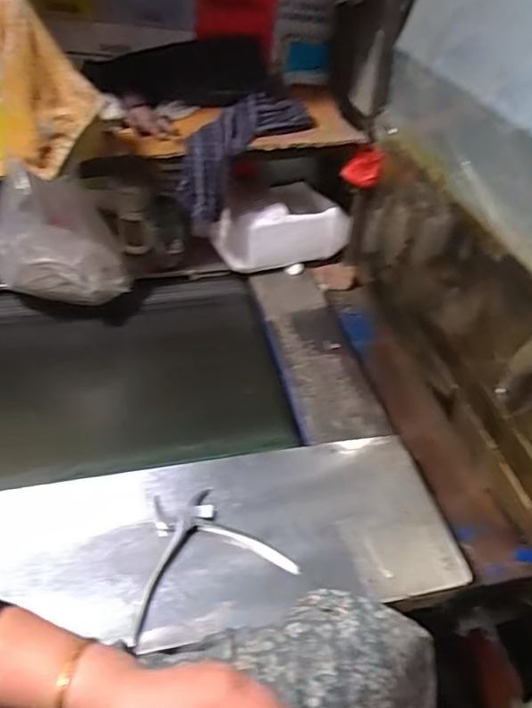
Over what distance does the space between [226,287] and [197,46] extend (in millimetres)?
464

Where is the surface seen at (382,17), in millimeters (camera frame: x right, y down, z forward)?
(200, -578, 901)

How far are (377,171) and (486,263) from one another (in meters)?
0.299

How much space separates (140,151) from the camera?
92.8cm

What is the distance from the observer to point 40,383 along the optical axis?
3.103 ft

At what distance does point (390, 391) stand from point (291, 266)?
33.3 centimetres

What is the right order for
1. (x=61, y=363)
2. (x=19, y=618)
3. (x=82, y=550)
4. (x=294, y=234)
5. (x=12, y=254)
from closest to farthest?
1. (x=19, y=618)
2. (x=82, y=550)
3. (x=12, y=254)
4. (x=61, y=363)
5. (x=294, y=234)

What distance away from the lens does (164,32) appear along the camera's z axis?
965 millimetres

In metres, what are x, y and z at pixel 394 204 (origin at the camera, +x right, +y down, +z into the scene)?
(0.252, -0.293, 1.040)

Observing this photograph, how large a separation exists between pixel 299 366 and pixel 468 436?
0.301 meters

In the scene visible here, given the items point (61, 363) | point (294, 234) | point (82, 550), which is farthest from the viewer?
point (294, 234)

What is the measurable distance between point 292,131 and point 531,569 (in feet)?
2.651

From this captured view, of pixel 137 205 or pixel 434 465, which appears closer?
pixel 434 465

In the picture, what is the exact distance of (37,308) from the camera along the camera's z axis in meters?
1.021

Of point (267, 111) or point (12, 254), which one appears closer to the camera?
point (12, 254)

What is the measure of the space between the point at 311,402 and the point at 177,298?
1.252ft

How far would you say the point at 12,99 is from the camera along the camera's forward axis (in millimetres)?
729

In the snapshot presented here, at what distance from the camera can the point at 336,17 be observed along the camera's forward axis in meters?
1.027

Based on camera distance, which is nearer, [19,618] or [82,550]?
[19,618]

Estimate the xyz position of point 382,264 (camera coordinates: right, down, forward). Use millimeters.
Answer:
(246, -191, 1133)

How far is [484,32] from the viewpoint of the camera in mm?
705

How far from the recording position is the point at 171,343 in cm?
96.2

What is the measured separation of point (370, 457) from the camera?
0.768 meters
